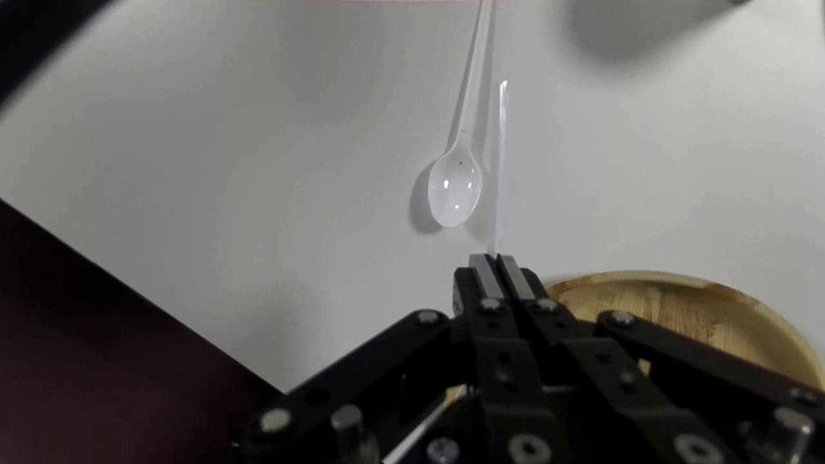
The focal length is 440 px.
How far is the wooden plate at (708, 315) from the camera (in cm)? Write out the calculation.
Real size ≈ 15.4 cm
Opposite edges: (572, 278), (814, 350)
Apparent size = √((814 − 572)² + (350 − 278)²) = 252 px
Depth = focal length × real size / apparent size = 440 × 15.4 / 252 = 26.9 cm
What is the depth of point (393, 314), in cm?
34.9
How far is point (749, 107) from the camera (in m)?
0.28
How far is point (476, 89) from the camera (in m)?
0.31
